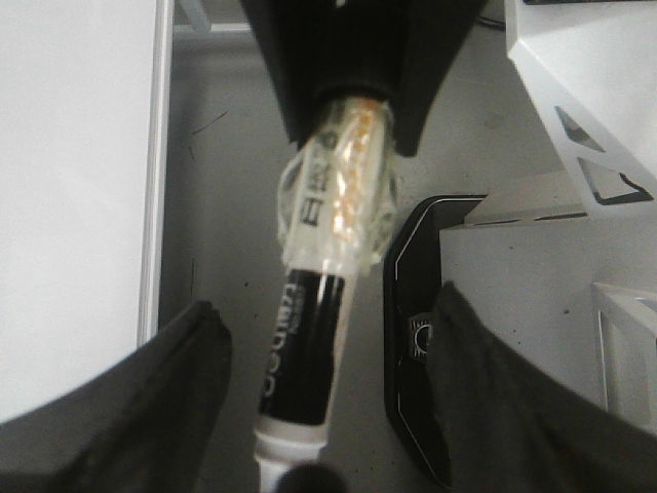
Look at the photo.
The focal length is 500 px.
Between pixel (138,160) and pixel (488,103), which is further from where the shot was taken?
Pixel (488,103)
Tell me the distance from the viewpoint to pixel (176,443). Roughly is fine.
9 centimetres
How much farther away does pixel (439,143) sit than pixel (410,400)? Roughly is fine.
20 centimetres
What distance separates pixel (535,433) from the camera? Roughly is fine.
7 centimetres
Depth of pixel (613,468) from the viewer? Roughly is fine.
6 centimetres
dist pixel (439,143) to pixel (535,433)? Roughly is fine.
108 centimetres
